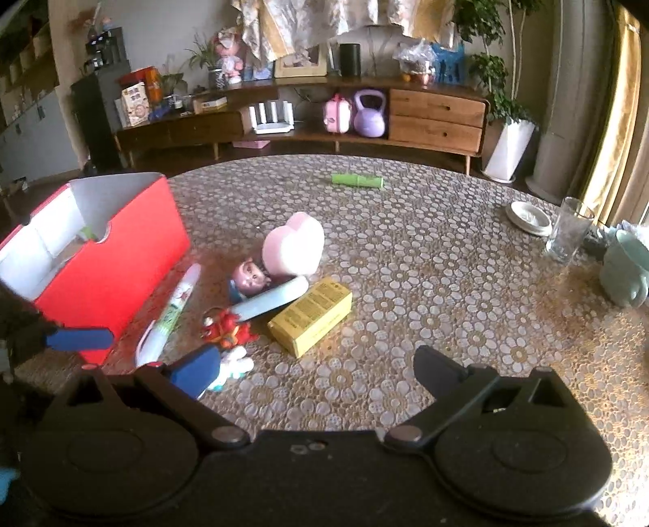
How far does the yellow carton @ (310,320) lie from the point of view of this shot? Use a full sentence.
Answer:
The z-distance from the camera to the yellow carton @ (310,320) is 24.5 centimeters.
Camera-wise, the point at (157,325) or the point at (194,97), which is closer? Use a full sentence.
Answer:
In the comparison between the point at (157,325) and the point at (194,97), the closer to the camera is the point at (157,325).
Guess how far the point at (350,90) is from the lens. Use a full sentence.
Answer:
The distance from the camera to the point at (350,90) is 143.3 centimeters.
